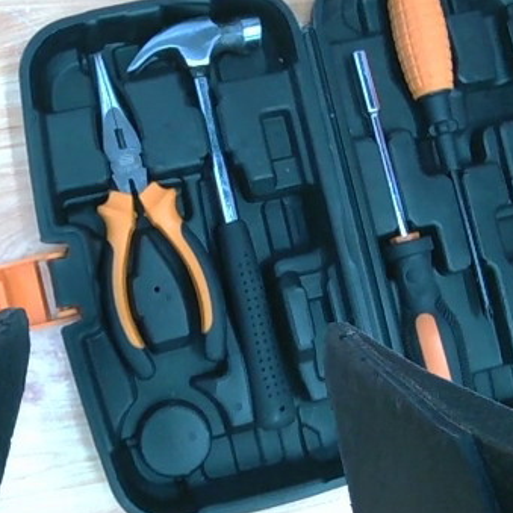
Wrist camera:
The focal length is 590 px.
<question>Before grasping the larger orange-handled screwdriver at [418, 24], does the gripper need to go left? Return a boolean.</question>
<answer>false</answer>
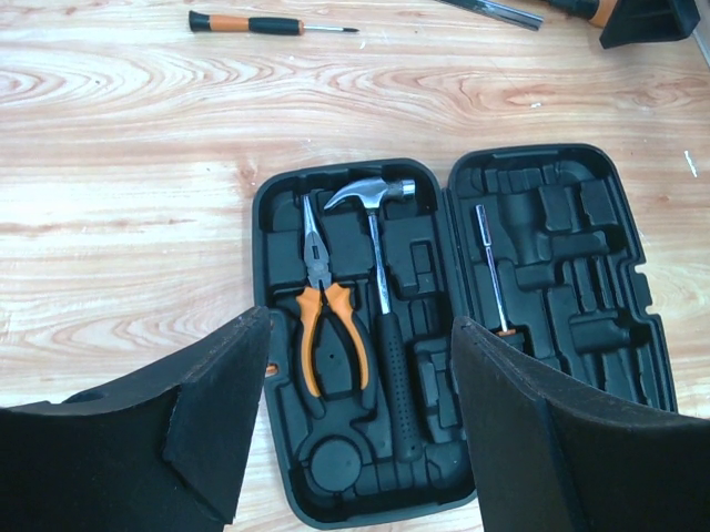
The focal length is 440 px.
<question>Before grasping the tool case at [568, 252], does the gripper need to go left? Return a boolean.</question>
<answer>false</answer>
